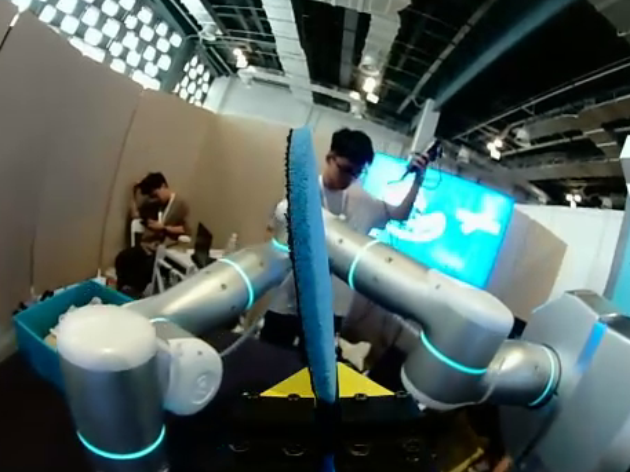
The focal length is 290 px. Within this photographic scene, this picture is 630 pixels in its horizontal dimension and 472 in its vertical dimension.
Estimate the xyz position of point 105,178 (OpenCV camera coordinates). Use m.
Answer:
(-1.726, -0.500, 1.917)

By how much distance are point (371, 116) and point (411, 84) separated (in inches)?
61.72

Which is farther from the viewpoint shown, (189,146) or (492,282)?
(189,146)

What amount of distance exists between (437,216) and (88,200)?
8.648 ft

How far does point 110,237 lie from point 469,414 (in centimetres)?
353.8

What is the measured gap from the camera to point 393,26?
3457 millimetres

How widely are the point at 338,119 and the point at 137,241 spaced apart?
6148mm

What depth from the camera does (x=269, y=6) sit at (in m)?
3.663

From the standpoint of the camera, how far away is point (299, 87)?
674.7cm

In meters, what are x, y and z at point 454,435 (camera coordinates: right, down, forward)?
(1.102, 1.591, 1.732)

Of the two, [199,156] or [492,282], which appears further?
[199,156]

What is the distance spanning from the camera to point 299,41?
15.289ft

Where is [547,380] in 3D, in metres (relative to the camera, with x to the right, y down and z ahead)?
(0.402, 0.246, 0.337)

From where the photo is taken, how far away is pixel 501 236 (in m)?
1.594

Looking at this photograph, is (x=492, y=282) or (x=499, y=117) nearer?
(x=492, y=282)

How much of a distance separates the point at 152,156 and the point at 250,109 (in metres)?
5.421

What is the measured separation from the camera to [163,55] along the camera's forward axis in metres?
4.640

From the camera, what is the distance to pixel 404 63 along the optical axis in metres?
5.017

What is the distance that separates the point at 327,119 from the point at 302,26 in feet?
9.547

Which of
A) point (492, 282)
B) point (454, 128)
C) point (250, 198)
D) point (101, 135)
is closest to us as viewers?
point (101, 135)

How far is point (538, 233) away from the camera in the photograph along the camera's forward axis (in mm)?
2056

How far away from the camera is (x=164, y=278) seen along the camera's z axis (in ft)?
6.067

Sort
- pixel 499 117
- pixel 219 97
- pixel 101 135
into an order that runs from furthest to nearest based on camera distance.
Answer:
pixel 219 97 > pixel 499 117 > pixel 101 135
